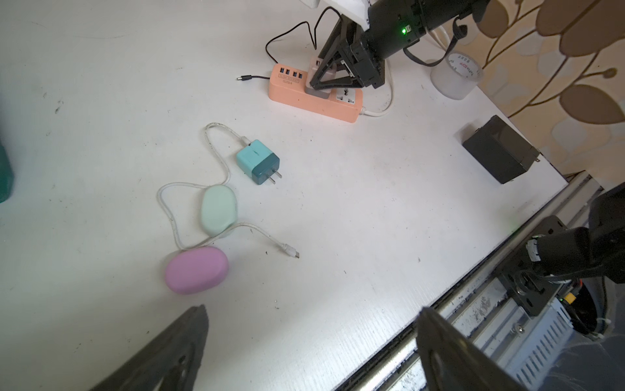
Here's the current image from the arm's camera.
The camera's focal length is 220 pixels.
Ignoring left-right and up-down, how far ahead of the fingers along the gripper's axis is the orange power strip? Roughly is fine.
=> 13 inches
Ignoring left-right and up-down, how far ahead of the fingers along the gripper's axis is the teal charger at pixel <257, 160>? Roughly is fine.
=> 8 inches
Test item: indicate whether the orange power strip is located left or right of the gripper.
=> right
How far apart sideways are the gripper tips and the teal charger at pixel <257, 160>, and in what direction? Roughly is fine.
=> 3 inches left
